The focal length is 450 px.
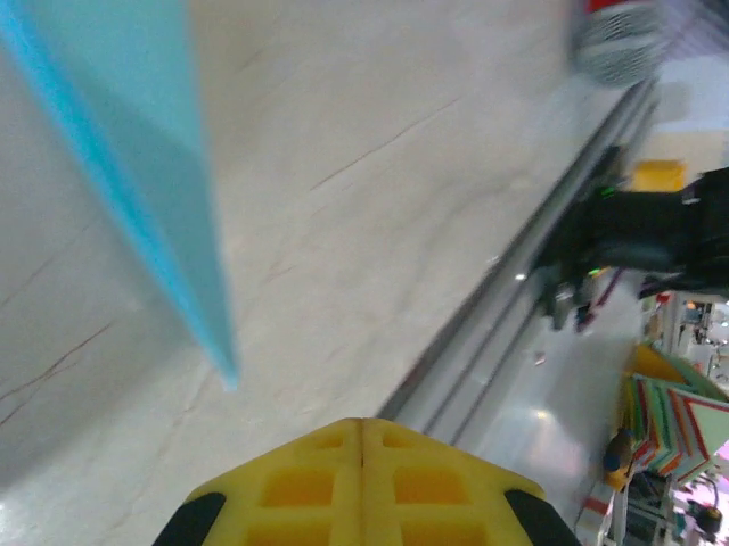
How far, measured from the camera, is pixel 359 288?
6.20 inches

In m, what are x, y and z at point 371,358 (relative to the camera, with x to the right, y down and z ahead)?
(0.005, 0.032, 0.170)

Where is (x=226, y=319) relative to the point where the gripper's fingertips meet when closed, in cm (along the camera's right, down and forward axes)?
(-3.5, -2.3, 2.4)

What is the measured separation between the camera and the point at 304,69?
0.125m

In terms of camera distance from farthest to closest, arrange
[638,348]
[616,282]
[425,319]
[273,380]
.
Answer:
[638,348] > [616,282] > [425,319] > [273,380]

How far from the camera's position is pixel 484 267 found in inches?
9.29

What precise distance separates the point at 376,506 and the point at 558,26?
304 mm

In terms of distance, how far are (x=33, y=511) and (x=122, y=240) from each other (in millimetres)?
57

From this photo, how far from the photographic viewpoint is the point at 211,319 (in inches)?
4.48

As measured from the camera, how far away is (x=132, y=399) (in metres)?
0.101

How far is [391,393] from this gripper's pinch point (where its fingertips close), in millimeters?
92

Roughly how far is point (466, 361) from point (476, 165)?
3.93 inches

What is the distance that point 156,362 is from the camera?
0.341 ft

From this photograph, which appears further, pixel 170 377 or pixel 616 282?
pixel 616 282

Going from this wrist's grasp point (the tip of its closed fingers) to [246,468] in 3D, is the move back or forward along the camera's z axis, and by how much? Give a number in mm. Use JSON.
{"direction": "back", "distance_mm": 23}

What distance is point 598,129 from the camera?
37.6 centimetres

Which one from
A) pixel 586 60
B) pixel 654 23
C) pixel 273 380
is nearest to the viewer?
pixel 273 380

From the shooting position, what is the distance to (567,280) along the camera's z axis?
0.326m

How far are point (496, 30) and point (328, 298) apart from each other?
0.157m

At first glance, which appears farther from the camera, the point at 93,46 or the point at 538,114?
the point at 538,114

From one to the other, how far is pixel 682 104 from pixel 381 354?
0.591 meters

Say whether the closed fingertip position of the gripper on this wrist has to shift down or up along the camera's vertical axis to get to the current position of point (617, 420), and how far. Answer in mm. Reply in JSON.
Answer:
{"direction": "down", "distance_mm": 184}

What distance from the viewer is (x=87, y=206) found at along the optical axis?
8.8 cm

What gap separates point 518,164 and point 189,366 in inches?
8.36

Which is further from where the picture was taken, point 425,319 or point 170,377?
point 425,319

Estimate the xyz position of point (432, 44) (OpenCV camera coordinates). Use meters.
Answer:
(0.029, -0.089, 0.171)

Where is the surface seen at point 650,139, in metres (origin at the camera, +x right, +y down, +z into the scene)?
(0.371, -0.172, 0.561)
